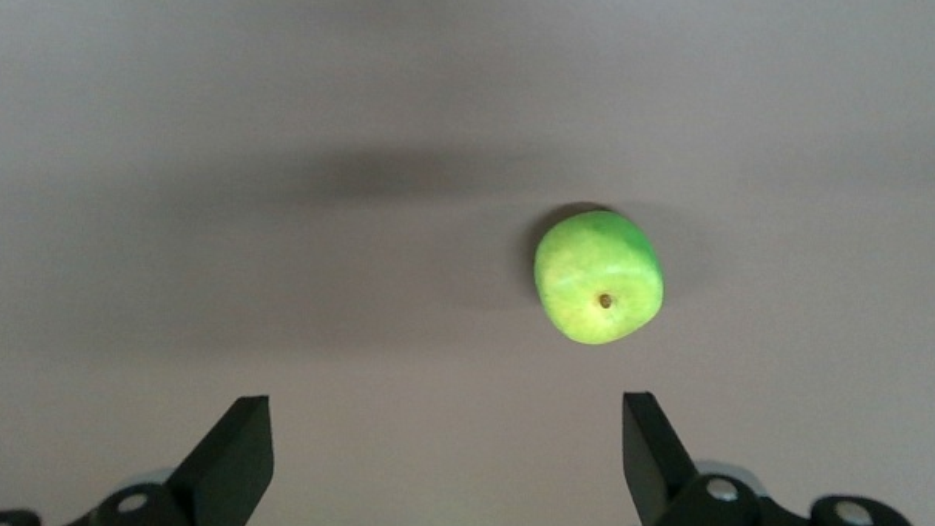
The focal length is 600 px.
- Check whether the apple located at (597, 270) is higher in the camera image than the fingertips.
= yes
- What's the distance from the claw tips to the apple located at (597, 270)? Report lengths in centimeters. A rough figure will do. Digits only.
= 20
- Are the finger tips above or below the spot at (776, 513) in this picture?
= above
